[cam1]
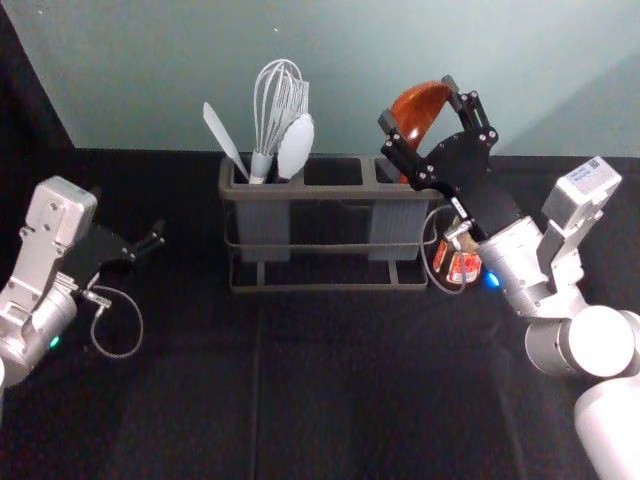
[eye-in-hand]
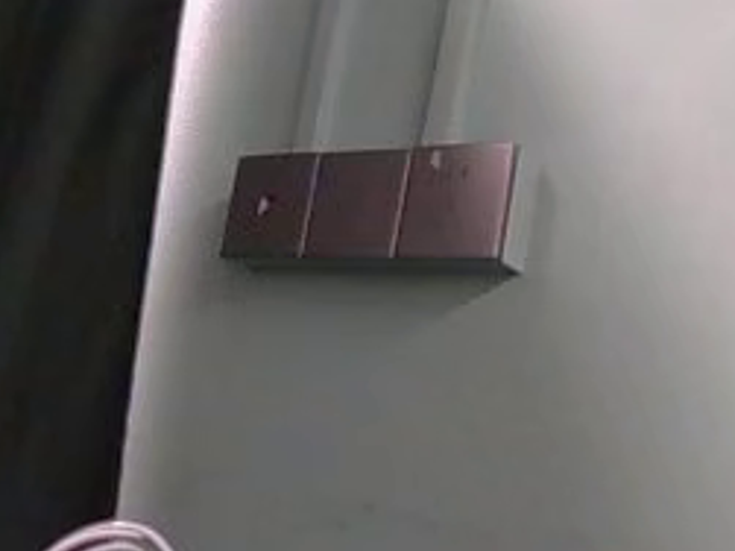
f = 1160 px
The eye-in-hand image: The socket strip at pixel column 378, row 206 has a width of 4 inches.
